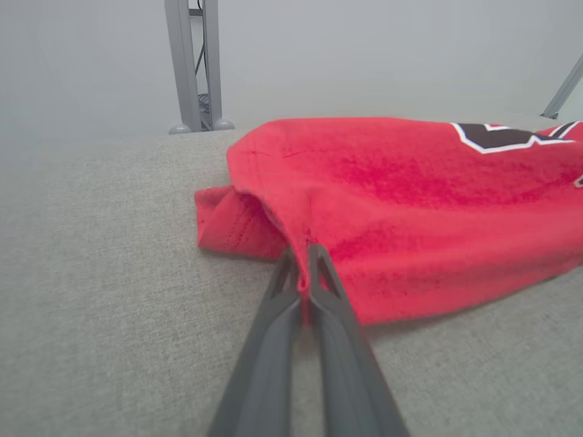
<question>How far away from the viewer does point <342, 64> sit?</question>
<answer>Around 57 centimetres.</answer>
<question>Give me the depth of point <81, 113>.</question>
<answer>Around 48 centimetres.</answer>
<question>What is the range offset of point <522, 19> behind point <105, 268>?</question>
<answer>Around 47 centimetres.</answer>
